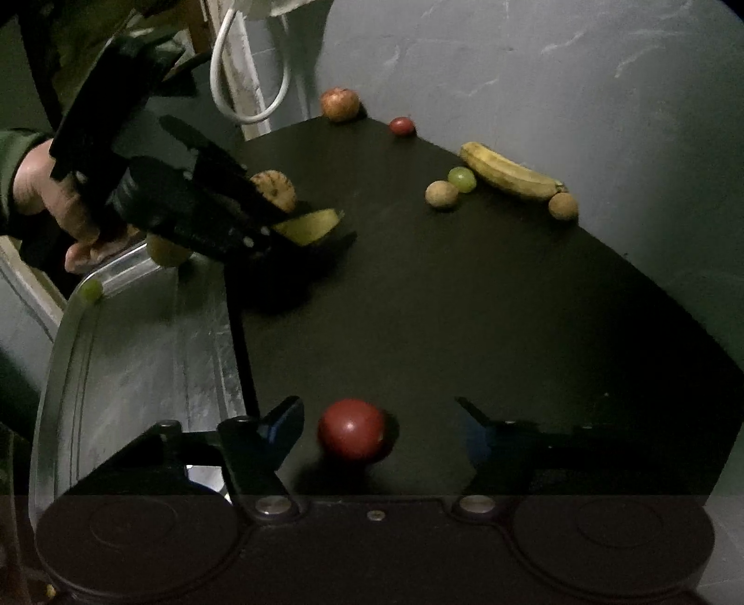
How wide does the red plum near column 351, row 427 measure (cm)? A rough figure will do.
Just about 3 cm.
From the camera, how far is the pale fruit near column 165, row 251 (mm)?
Around 259 mm.
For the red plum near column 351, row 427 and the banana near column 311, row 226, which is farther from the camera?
I'd go with the banana.
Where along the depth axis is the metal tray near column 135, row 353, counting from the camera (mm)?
Approximately 235 mm.
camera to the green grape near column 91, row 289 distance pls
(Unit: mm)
The camera is 277 mm from the green grape near column 91, row 289.
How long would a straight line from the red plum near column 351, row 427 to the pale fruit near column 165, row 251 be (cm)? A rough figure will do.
Somewhere around 23 cm.
